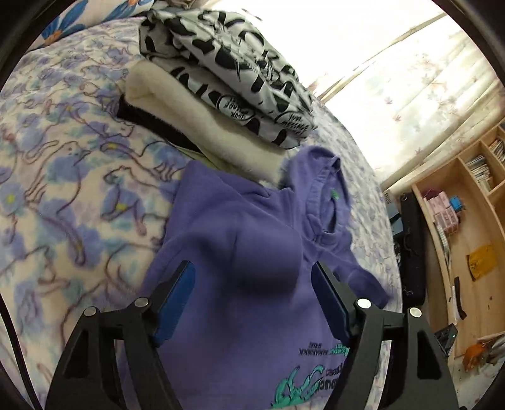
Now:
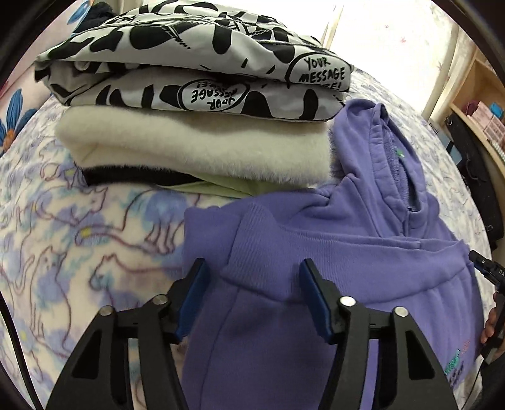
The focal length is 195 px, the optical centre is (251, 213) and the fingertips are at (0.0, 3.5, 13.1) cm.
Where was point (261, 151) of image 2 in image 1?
[243, 150]
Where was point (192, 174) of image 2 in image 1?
[197, 145]
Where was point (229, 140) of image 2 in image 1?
[229, 136]
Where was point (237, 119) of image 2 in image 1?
[239, 127]
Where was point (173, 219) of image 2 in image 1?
[175, 165]
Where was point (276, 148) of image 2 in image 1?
[251, 152]
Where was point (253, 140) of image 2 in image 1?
[241, 142]
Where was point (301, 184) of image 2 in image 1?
[256, 178]
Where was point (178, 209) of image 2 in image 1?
[179, 161]
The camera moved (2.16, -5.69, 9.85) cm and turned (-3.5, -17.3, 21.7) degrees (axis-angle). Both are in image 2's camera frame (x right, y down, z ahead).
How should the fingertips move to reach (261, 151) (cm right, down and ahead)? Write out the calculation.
Match in image 1: (243, 150)
Lens distortion: too large to triangulate
Estimated depth ≈ 14.4 cm
Right of the camera ≈ 0.8 cm
Down from the camera ≈ -4.8 cm
From the fingertips = (right, down, depth) - fingertips = (0.8, -4.8, 14.4) - (0.0, 3.5, 13.1) = (0.8, -8.3, 1.3) cm
Between the fingers? no
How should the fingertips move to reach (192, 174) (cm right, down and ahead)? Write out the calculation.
Match in image 1: (197, 145)
Lens distortion: too large to triangulate
Estimated depth ≈ 16.4 cm
Right of the camera ≈ -5.2 cm
Down from the camera ≈ -3.5 cm
From the fingertips = (right, down, depth) - fingertips = (-5.2, -3.5, 16.4) - (0.0, 3.5, 13.1) = (-5.2, -7.0, 3.3) cm
Between the fingers? no
